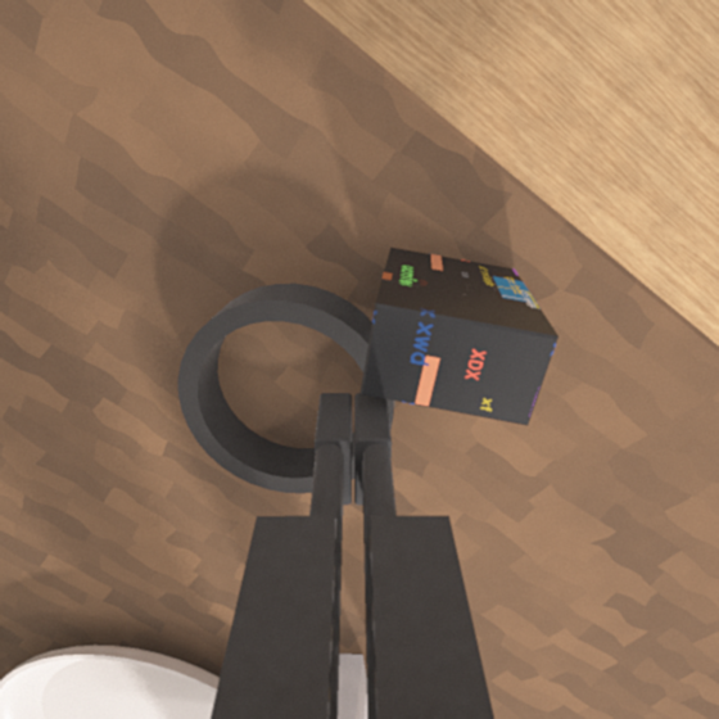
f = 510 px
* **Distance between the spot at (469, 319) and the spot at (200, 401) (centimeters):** 13
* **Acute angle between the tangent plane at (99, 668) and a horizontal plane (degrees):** 0
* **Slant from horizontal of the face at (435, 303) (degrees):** 90
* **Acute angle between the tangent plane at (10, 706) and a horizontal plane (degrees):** 38
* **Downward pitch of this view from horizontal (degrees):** 65
